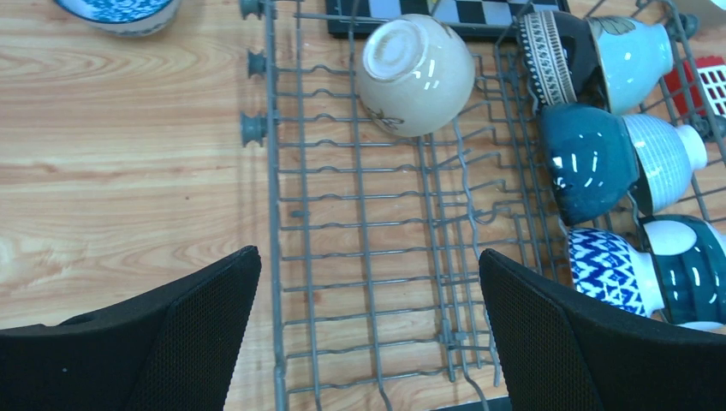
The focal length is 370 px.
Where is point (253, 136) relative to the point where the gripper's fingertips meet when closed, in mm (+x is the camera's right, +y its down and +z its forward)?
(-91, -76, 144)

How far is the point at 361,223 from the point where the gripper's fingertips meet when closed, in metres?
0.22

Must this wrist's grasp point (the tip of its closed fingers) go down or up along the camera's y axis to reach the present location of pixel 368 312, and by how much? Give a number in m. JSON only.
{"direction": "down", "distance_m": 0.081}

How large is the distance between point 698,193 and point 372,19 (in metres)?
0.40

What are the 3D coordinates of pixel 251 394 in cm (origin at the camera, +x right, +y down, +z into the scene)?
(-10.3, 16.2, 32.1)

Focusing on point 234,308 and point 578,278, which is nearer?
point 234,308

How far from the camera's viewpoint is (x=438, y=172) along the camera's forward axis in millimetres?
398

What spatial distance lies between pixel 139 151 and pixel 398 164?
260 mm

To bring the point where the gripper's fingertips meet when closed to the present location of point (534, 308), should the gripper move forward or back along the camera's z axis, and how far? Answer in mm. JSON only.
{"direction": "back", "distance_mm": 51}

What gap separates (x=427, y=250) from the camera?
376 millimetres

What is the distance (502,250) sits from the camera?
396mm

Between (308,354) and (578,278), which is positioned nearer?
(578,278)

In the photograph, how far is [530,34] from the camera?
0.36 metres

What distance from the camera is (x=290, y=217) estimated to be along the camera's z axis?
365mm

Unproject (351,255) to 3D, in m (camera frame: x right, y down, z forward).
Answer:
(-0.018, 0.045, 0.360)

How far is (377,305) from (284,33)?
12.39 inches

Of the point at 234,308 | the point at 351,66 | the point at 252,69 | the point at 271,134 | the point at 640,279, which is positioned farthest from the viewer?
the point at 351,66

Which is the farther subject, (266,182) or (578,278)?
(266,182)

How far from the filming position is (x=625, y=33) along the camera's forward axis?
367 mm

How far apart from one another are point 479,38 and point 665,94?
22.2 cm

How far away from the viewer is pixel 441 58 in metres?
0.32

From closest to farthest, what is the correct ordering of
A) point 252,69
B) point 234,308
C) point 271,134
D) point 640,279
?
point 234,308 → point 271,134 → point 640,279 → point 252,69

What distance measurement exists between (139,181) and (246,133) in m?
0.14

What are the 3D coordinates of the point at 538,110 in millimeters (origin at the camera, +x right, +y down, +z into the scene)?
(171, -100, 372)

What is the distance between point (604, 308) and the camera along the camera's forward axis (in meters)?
0.09

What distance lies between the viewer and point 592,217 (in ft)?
1.12
